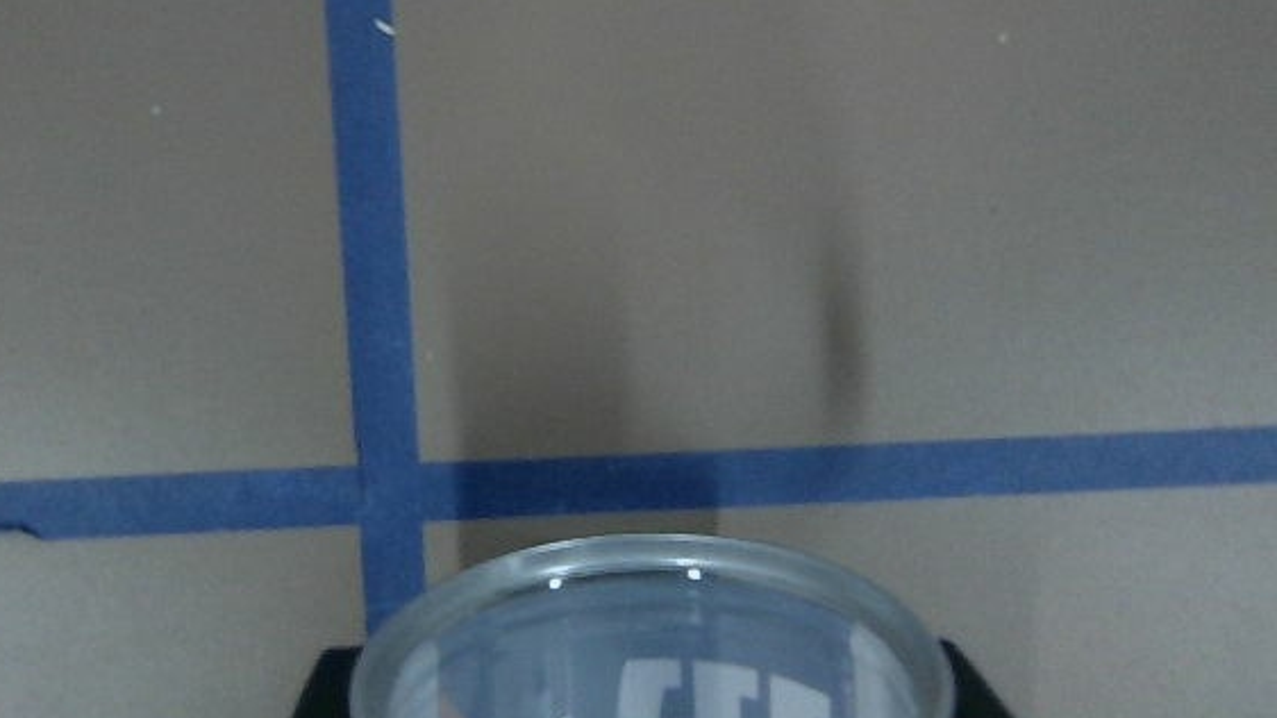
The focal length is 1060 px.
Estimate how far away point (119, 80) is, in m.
0.159
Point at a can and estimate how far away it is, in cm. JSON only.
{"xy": [678, 689], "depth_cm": 15.6}
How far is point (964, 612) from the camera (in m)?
0.179
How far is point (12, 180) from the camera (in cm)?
16.0
